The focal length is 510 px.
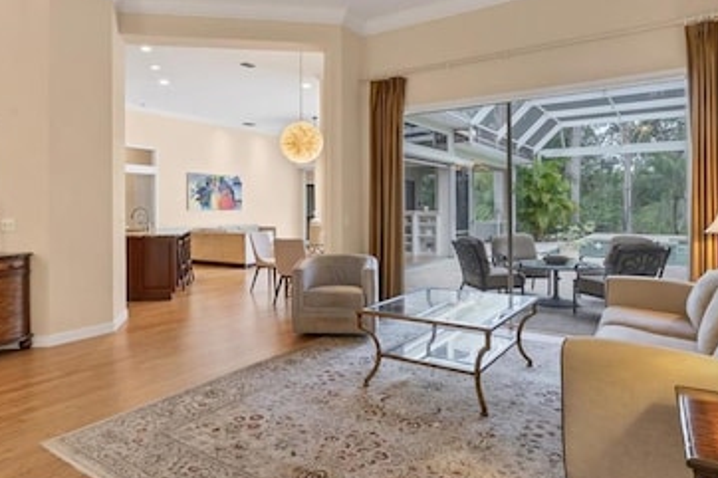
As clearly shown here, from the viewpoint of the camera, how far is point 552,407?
3468 mm

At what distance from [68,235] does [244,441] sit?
2.91 metres

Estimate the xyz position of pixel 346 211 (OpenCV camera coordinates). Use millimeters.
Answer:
(-185, -331, 5806)

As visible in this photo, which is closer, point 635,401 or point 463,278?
point 635,401

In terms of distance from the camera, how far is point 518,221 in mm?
6219

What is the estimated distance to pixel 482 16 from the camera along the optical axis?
5259 millimetres

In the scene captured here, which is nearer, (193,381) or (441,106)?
(193,381)

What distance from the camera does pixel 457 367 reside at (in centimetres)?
346

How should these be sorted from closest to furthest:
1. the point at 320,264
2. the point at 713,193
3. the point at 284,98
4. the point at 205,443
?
1. the point at 205,443
2. the point at 713,193
3. the point at 320,264
4. the point at 284,98

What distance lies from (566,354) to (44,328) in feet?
14.0

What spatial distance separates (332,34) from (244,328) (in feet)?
10.9

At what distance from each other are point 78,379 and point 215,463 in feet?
5.63

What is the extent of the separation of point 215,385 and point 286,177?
10.2 m

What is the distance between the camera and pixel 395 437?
297 centimetres

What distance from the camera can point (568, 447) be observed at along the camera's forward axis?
2.36 m

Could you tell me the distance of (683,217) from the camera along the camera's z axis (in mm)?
5142

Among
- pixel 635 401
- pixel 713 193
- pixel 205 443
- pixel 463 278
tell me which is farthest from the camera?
pixel 463 278

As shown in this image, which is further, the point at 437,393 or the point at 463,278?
the point at 463,278

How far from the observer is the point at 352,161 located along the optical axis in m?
5.88

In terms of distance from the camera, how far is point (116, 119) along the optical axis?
16.1ft

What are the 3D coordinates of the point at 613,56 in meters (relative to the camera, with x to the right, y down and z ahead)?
(2.21, -1.63, 4.71)

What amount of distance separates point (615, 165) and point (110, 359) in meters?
5.28

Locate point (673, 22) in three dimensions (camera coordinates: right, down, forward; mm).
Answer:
(2537, -1792, 4411)
